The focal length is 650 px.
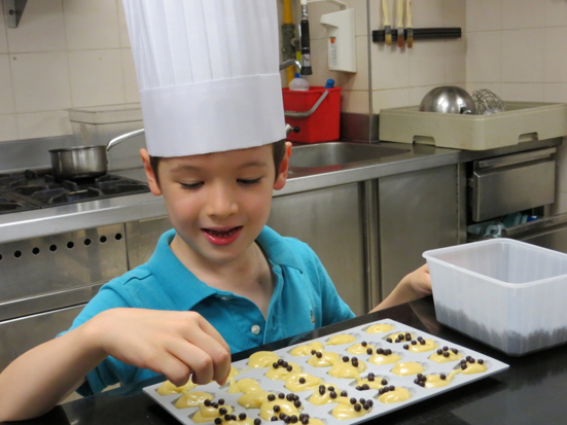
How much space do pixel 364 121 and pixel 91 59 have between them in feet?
3.58

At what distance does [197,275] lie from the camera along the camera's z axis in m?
1.04

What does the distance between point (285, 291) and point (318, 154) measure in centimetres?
162

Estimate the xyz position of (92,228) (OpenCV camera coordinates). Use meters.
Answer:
(-0.49, 0.04, 1.65)

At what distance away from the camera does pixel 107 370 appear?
909 millimetres

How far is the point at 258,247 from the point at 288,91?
165 cm

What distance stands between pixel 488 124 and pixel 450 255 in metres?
1.35

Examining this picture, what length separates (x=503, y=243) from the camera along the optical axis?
1032 millimetres

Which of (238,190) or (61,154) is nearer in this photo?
(238,190)

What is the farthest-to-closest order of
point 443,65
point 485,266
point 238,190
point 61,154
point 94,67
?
point 443,65
point 94,67
point 61,154
point 485,266
point 238,190

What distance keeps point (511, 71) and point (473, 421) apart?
2.34 meters

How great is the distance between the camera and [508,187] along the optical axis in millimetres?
2427

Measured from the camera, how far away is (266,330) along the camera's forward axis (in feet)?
3.33

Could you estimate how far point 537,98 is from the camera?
2658 mm

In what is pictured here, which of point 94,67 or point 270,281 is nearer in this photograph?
point 270,281

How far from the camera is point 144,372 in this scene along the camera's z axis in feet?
3.08

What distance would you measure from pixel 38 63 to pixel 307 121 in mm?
1035

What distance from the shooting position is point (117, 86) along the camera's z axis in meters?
2.44

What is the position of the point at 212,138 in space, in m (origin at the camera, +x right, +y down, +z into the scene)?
(-0.10, -0.10, 0.87)

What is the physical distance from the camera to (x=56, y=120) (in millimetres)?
2320

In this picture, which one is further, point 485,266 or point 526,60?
point 526,60

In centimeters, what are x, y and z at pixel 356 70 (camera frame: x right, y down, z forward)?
(30, -58, 264)

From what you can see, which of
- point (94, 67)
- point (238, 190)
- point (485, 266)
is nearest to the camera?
point (238, 190)
